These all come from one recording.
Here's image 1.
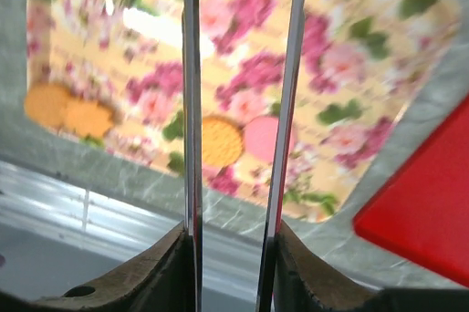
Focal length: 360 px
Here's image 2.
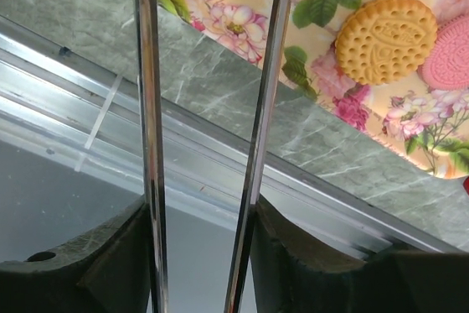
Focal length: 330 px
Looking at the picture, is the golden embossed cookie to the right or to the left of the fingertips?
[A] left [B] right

[B]

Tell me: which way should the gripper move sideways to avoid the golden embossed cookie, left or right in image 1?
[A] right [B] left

[A]

